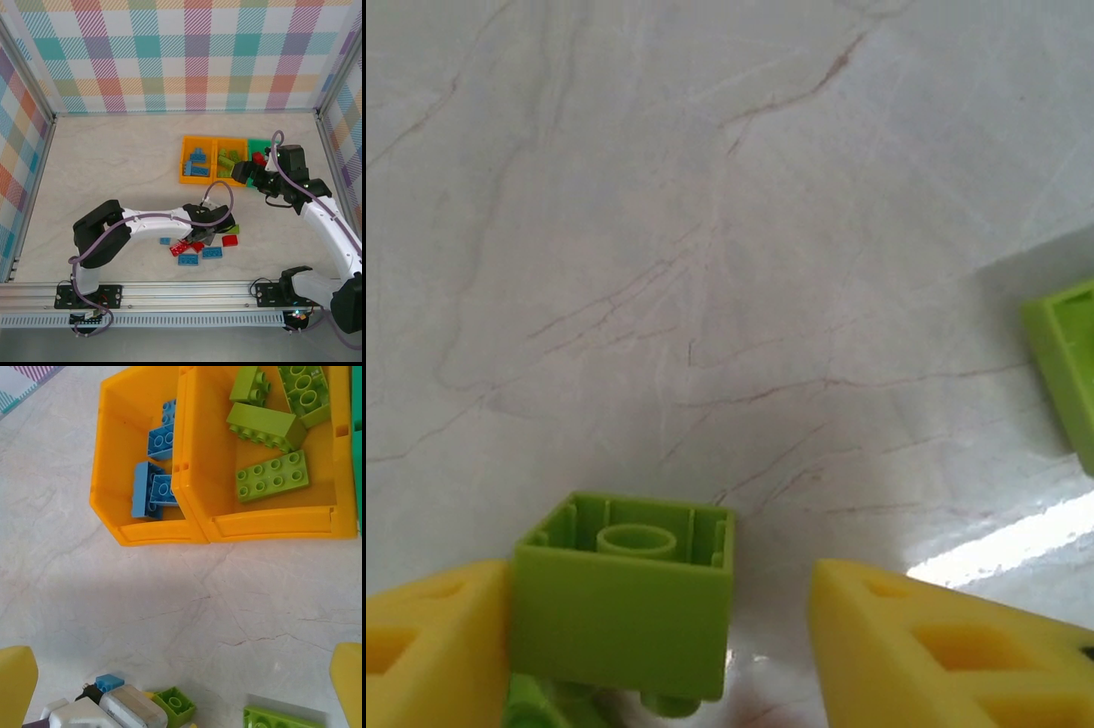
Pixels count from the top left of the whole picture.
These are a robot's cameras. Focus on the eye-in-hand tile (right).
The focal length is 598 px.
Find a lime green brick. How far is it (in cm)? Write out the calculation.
Pixel: (624, 607)
Edge pixels: (511, 592), (730, 614)
Size in pixels = sqrt((730 - 511)**2 + (614 - 592)**2) = 220 px
Physical size ~ 3.2 cm
Distance from the camera = focal length * physical size / size in pixels = 598 * 3.2 / 220 = 8.7 cm
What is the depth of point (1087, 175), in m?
0.101
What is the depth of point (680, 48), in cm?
11.0
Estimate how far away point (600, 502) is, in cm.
10.9
